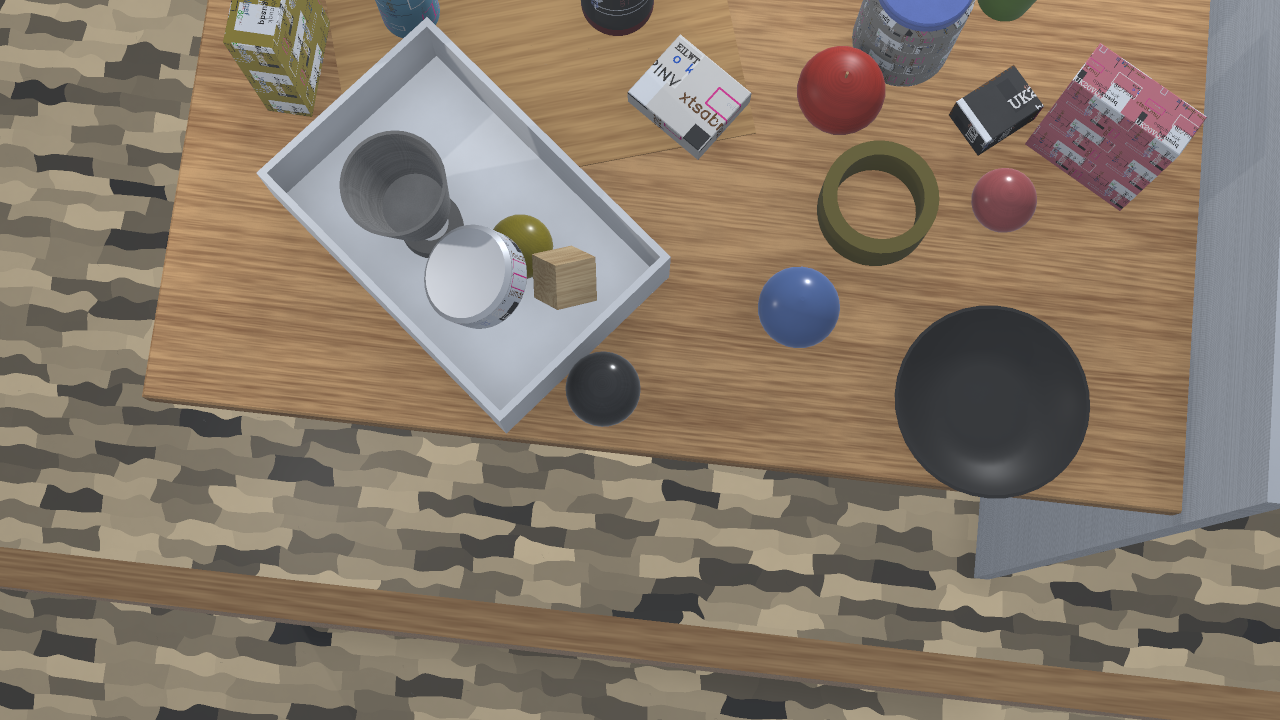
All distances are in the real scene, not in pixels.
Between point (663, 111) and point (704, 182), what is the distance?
7.4 cm

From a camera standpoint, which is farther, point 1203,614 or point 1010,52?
point 1203,614

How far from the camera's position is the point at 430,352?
1.447 meters

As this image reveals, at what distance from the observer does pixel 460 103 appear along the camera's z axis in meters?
1.539

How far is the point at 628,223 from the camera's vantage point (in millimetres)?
1445

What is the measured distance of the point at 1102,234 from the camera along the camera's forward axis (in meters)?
1.524

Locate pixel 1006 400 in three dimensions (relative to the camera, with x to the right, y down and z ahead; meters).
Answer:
(0.321, 0.035, 1.493)

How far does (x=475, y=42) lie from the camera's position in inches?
61.11

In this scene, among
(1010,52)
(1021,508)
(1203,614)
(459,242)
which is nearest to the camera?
(459,242)

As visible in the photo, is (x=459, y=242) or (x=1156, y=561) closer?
(x=459, y=242)

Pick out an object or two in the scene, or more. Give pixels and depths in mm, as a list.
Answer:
- ball (1004,200): 1472 mm
- bowl (992,401): 1493 mm

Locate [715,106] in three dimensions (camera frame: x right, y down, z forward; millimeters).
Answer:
(67, -225, 1514)

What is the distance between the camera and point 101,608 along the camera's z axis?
236.9cm

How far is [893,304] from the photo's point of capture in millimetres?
1512

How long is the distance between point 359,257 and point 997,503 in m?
1.089

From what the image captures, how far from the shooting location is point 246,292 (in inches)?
59.54

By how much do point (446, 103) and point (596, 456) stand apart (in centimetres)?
95.1

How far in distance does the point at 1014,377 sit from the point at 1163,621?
1.022 metres
